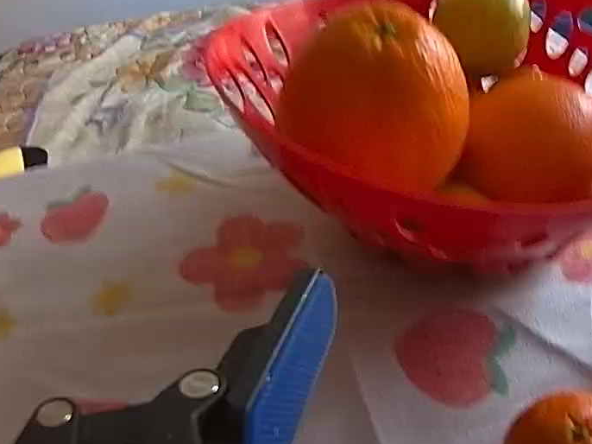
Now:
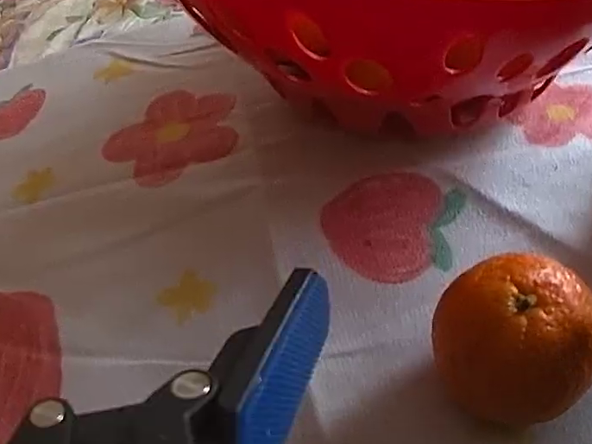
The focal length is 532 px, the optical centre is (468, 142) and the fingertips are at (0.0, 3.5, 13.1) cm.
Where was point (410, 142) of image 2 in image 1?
[465, 281]
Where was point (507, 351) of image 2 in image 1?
out of view
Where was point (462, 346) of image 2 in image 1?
out of view
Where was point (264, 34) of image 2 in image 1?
[362, 215]
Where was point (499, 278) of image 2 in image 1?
[559, 415]
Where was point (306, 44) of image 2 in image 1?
[402, 226]
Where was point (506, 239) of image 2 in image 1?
[551, 369]
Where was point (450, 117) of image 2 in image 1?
[507, 267]
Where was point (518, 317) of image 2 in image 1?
out of view
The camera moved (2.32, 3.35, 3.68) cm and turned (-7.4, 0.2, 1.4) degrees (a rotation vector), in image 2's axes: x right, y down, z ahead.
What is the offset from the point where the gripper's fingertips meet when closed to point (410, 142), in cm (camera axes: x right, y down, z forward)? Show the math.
In image 1: (465, 281)
Lens distortion: small
Corrected for the turn = (465, 281) rotated by (7.4, -0.2, -1.4) degrees = (466, 210)
Disparity in y = 210 - 142 = 68 px
Pixels from centre = 210 - 142 = 68 px
Depth = (focal length * move down - pixels from centre * move ahead) / disparity = (532 * 3.35 - 68 * 3.68) / 68 = (1782.2 - 250.24) / 68 = 1531.96 / 68 = 22.5 cm
Right of the camera = (x - centre x) * depth / focal length = (410 - 468) * 22.5 / 532 = -2.5 cm
Down from the camera = (y - centre y) * depth / focal length = (142 - 142) * 22.5 / 532 = 0.0 cm
From the fingertips = (right, down, depth) - fingertips = (-2.5, 0.0, 22.5) - (0.0, 3.5, 13.1) = (-2.5, -3.5, 9.4) cm
Between the fingers? no
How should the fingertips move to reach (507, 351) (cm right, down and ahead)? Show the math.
In image 1: out of view, so can't triangulate
Estimated depth: about 11.5 cm
Right of the camera: about 0.9 cm
Down from the camera: about 4.8 cm
From the fingertips = (right, down, depth) - fingertips = (0.9, 4.8, 11.5) - (0.0, 3.5, 13.1) = (0.9, 1.3, -1.6) cm
Between the fingers? yes
